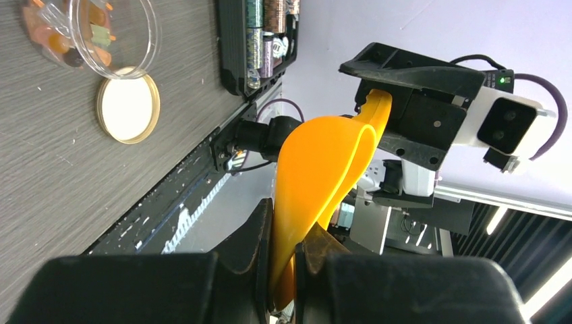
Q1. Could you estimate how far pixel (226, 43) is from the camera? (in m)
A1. 0.486 m.

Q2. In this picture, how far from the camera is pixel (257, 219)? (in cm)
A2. 10.5 cm.

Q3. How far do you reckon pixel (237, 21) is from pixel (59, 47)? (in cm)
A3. 28.6 cm.

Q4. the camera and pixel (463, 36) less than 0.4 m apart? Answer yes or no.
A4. No.

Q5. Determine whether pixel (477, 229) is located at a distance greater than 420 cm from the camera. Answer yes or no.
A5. No.

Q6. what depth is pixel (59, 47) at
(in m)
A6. 0.230 m.

